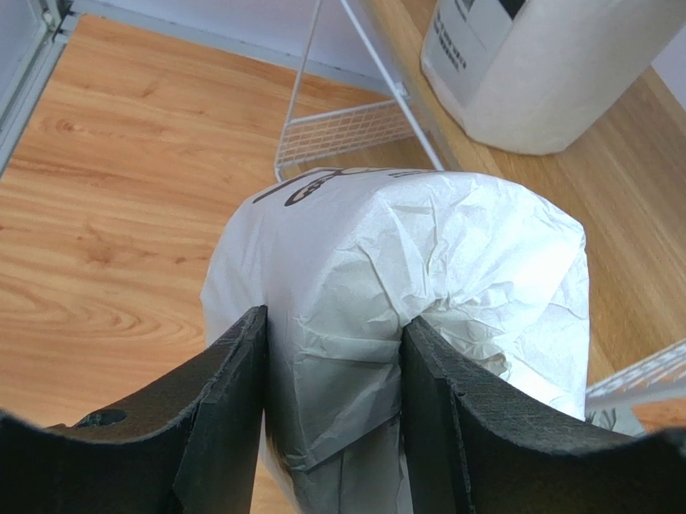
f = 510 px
- distance from camera to the spot at (218, 211): 51 centimeters
- estimated 3D distance, the spot at (573, 87) to the spot at (568, 141): 5 centimeters
- closer one (the spot at (568, 141), the spot at (264, 144)): The spot at (568, 141)
- the spot at (264, 144) to the spot at (218, 211) straight line: 10 centimeters
- range to the spot at (666, 218): 30 centimeters
